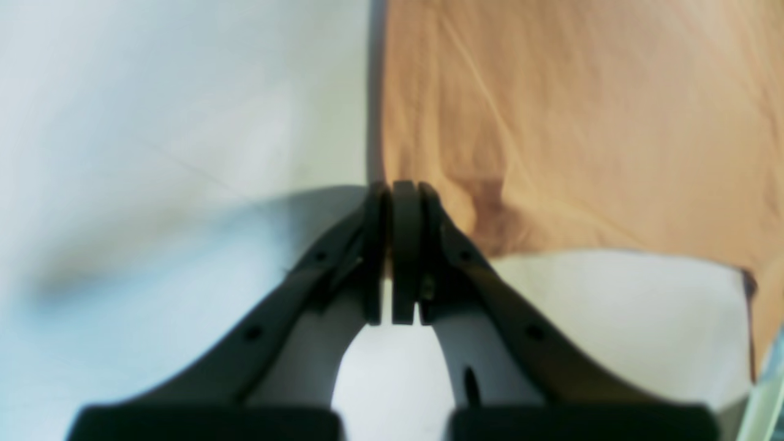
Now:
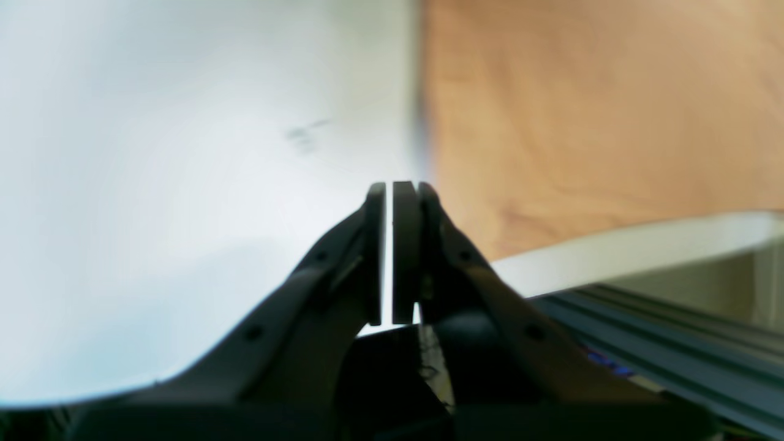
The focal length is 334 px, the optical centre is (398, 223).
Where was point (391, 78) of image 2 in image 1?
hidden
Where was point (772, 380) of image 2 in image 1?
out of view
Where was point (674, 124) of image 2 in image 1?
[673, 302]
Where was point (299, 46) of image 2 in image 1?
[338, 159]
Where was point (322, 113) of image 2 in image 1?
hidden
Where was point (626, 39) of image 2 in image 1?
[652, 214]
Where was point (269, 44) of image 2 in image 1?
[299, 148]
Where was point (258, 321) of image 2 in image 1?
on the gripper
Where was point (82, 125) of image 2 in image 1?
out of view
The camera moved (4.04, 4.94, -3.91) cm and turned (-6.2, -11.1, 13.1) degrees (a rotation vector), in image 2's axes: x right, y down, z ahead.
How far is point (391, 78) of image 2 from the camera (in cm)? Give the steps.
In image 1: hidden, so can't triangulate
Depth by eye ≈ 16.2 cm
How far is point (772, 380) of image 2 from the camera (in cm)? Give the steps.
In image 1: out of view, so can't triangulate
Depth by eye ≈ 22.5 cm
